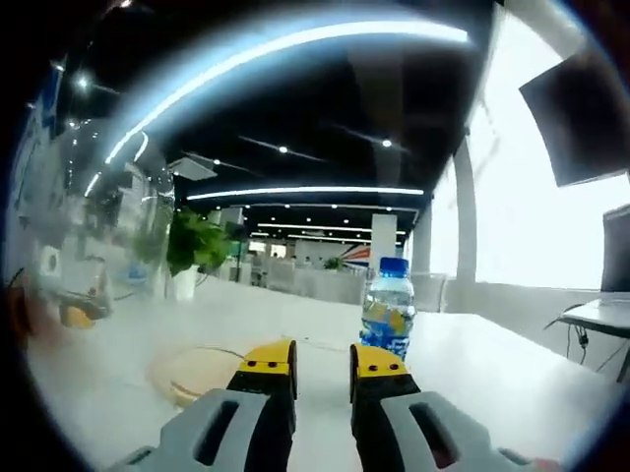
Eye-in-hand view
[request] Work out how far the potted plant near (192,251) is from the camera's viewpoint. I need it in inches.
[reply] Around 21.2 inches.
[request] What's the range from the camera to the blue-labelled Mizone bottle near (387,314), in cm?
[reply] Somewhere near 23.2 centimetres.
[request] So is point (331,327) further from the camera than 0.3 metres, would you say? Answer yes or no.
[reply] Yes.
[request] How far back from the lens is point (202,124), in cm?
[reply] I'd say 244.8 centimetres.
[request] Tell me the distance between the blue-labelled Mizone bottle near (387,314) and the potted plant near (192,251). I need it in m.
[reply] They're about 0.564 metres apart.
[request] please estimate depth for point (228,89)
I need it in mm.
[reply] 1922 millimetres or so.
